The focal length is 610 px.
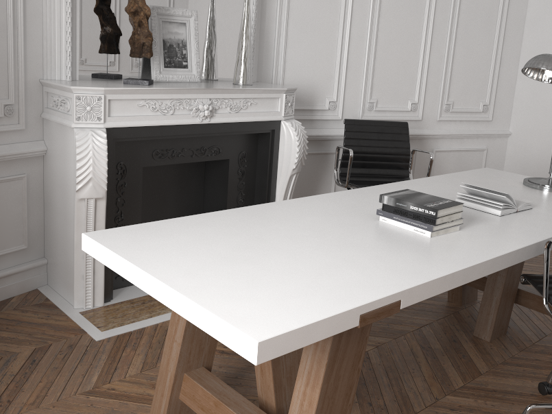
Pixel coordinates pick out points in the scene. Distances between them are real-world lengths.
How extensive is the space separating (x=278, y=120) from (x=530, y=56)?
2620 mm

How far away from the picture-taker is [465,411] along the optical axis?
2.52 m

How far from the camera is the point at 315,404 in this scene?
5.65 ft

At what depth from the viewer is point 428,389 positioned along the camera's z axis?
266cm

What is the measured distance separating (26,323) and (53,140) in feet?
3.04

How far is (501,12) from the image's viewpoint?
490 cm

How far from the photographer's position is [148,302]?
328 cm

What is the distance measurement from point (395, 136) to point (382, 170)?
0.26m

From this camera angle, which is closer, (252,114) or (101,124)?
(101,124)

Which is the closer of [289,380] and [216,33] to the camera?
[289,380]

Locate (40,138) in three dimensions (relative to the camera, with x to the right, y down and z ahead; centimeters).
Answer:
(-126, -37, 321)

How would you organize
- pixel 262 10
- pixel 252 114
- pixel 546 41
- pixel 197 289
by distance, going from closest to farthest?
pixel 197 289, pixel 252 114, pixel 262 10, pixel 546 41

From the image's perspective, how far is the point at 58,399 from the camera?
94.0 inches

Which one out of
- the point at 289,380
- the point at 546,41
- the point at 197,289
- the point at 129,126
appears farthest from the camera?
the point at 546,41

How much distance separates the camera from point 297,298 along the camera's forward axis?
162 centimetres

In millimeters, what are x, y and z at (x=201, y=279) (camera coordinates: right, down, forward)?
(-208, 202, 1696)

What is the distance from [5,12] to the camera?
2.88 m

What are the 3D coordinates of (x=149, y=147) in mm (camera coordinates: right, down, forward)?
(-699, -332, 3331)

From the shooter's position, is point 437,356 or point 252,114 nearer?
point 437,356

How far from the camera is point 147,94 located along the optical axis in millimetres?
3095

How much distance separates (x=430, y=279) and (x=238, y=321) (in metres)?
0.66

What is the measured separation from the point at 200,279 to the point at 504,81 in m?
4.25

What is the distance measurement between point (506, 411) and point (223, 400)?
48.1 inches
